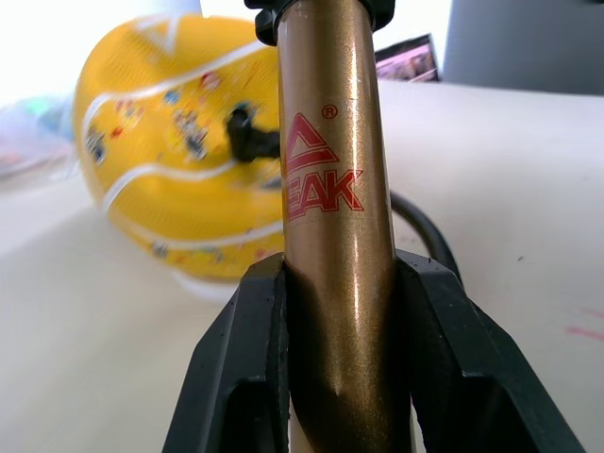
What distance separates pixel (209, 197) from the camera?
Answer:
about 17.4 cm
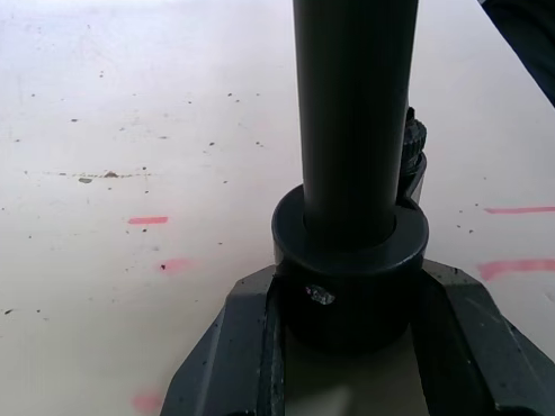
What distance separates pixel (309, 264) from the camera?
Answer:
about 7.6 cm
